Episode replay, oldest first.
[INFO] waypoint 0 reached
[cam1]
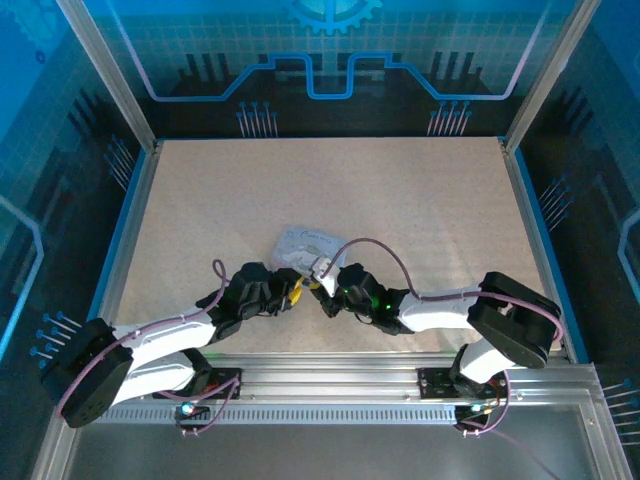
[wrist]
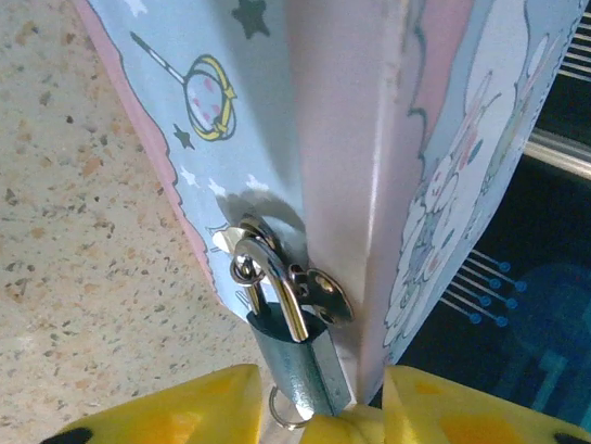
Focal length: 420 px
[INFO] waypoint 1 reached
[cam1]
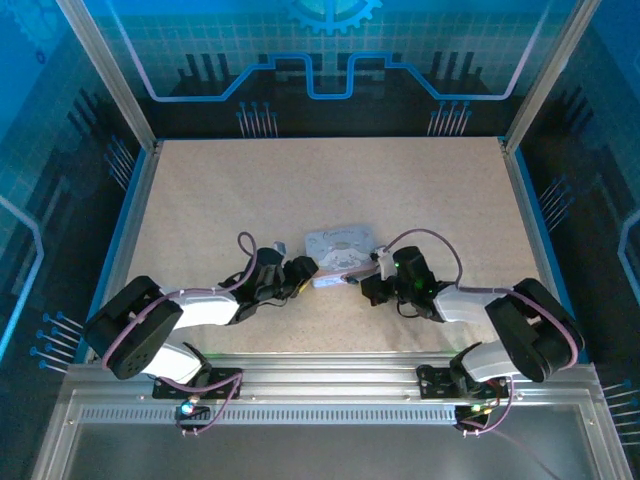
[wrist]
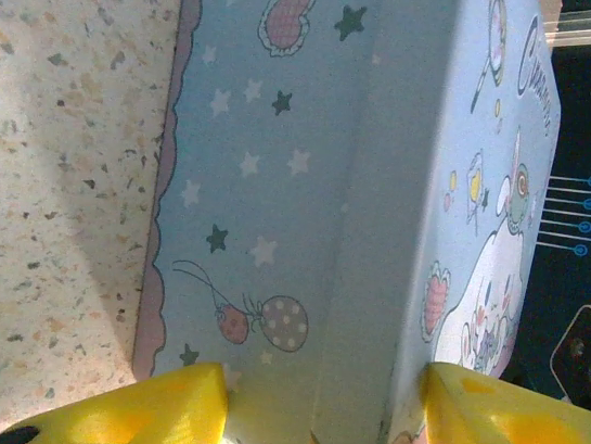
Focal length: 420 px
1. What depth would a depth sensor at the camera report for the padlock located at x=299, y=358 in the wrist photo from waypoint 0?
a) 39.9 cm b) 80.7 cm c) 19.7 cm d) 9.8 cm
d) 9.8 cm
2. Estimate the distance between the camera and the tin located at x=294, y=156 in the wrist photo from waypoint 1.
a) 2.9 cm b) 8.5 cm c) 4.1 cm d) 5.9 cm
b) 8.5 cm
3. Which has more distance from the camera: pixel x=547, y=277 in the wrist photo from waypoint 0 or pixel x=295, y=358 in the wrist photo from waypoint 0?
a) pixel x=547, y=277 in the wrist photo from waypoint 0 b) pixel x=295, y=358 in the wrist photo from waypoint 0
a) pixel x=547, y=277 in the wrist photo from waypoint 0
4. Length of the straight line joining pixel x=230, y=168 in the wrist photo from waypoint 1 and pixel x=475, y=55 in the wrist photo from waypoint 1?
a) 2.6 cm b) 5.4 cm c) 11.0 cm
b) 5.4 cm
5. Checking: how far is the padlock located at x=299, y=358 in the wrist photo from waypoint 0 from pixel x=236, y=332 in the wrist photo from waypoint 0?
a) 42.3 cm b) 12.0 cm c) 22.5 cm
b) 12.0 cm
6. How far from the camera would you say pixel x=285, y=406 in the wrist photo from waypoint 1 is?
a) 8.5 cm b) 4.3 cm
a) 8.5 cm
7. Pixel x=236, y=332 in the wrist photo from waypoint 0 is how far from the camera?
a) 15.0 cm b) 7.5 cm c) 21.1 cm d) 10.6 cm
c) 21.1 cm
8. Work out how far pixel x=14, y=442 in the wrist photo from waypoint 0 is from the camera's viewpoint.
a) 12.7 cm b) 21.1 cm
a) 12.7 cm
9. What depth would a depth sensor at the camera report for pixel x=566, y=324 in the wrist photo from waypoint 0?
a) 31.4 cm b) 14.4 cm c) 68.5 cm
c) 68.5 cm
